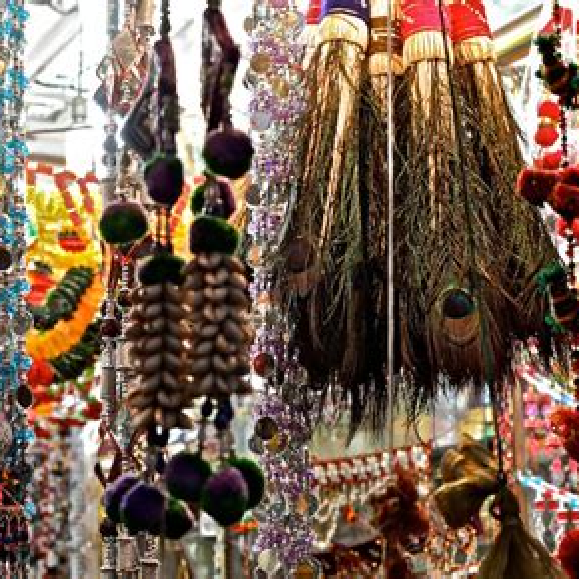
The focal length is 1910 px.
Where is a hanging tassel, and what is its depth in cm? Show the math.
Pixel: (216, 310)
Endpoints: (210, 216), (222, 400)
Size in the image = sqrt((222 - 210)^2 + (400 - 216)^2) = 184 px
True size ≈ 13.2 cm
Depth = focal length * true size / size in the image = 1910 * 13.2 / 184 = 137.0 cm
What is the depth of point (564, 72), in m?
1.654
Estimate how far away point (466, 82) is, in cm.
180.8
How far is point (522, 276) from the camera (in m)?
1.742
